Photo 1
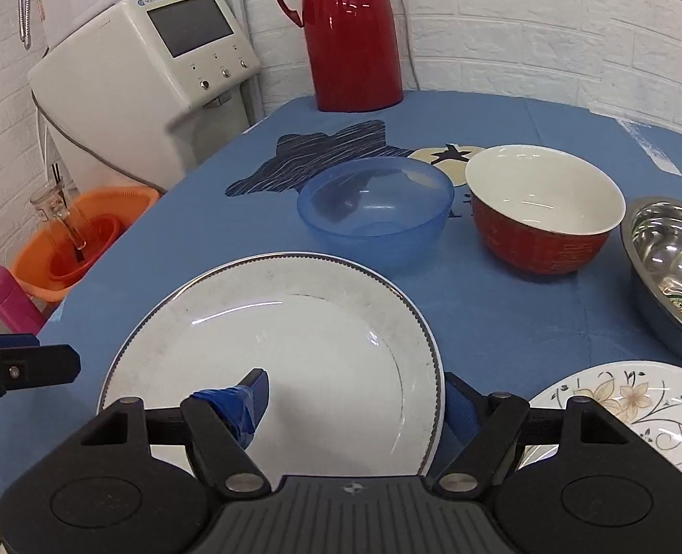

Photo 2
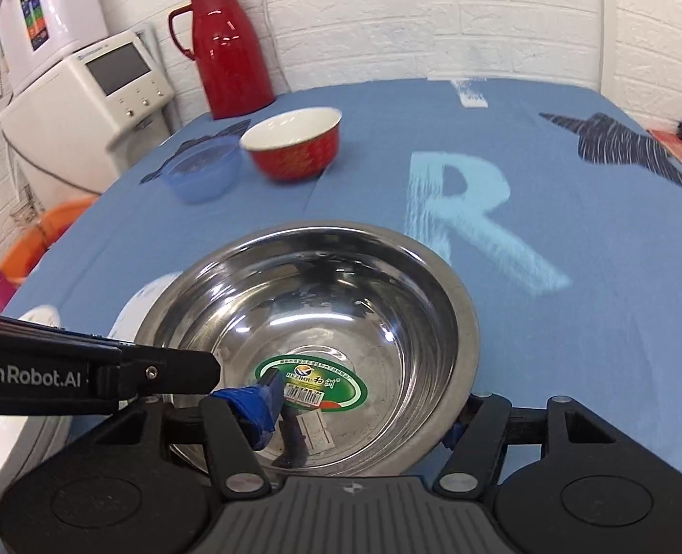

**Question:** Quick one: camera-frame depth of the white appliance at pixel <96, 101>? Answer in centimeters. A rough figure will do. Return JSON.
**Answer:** {"answer_cm": 53}

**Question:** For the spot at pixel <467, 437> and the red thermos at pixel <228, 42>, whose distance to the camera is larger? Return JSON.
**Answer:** {"answer": "red thermos at pixel <228, 42>"}

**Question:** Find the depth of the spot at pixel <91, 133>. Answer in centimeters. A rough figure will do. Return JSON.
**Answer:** {"answer_cm": 58}

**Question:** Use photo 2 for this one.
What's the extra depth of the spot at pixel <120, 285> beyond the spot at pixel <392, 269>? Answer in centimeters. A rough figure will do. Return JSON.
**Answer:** {"answer_cm": 14}

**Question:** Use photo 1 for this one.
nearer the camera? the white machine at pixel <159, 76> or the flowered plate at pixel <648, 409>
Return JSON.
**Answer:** {"answer": "flowered plate"}

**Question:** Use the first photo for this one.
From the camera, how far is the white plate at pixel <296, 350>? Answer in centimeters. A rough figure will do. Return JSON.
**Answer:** {"answer_cm": 17}

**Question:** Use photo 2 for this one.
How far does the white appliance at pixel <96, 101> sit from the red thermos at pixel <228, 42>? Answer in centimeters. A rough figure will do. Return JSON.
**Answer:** {"answer_cm": 28}

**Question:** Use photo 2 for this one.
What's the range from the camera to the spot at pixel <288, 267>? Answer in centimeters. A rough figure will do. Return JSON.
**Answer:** {"answer_cm": 18}

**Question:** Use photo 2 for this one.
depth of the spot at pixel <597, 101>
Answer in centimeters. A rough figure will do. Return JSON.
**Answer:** {"answer_cm": 47}

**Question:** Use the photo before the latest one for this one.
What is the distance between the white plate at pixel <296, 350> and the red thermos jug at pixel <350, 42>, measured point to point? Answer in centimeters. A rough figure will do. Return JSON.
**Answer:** {"answer_cm": 45}

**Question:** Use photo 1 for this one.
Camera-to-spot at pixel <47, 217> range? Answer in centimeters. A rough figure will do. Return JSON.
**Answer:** {"answer_cm": 49}

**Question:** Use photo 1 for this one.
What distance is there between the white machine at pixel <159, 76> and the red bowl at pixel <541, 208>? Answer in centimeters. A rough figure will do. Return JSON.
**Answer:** {"answer_cm": 50}

